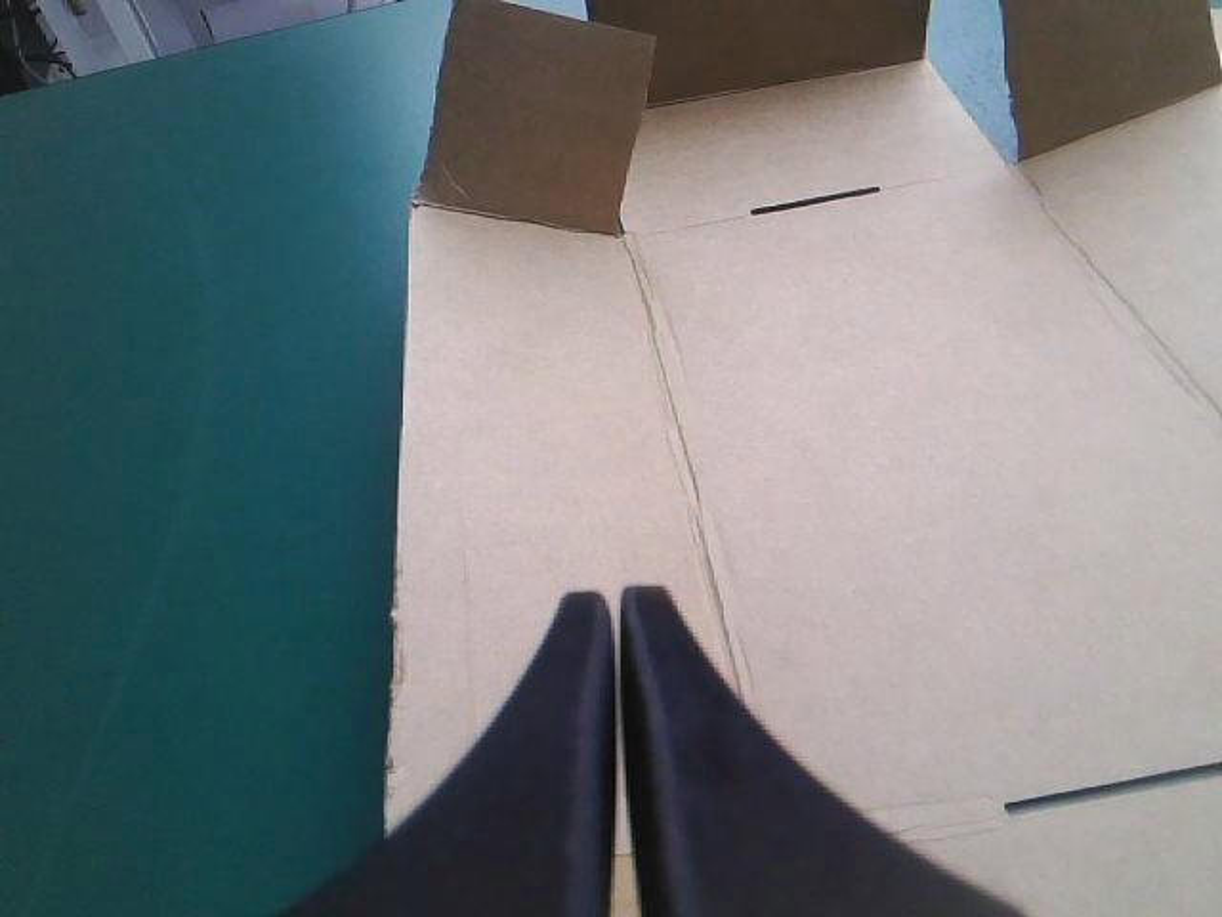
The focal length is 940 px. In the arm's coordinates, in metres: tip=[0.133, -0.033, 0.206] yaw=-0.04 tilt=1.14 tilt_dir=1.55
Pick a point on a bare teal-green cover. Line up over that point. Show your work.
Bare teal-green cover: at (193, 480)
Going straight down, the gripper lands: below the picture
Offset right in the picture: about -0.167 m
Offset up in the picture: about 0.179 m
Picture right, in the arm's axes = (cos(yaw), sin(yaw)) = (cos(-0.04), sin(-0.04)) = (0.999, -0.040)
Picture up, in the arm's axes = (-sin(yaw), cos(yaw)) = (0.040, 0.999)
Move = offset right * picture right + offset up * picture up = -0.167 * (0.999, -0.040) + 0.179 * (0.040, 0.999) = (-0.160, 0.186) m
Goal = tip + move = (0.133, -0.033) + (-0.160, 0.186) = (-0.027, 0.153) m
Length of the move = sqrt((-0.160)^2 + 0.186^2) = 0.245 m
Lined up before moving (within 0.02 m)? 0.245 >= 0.02, so no
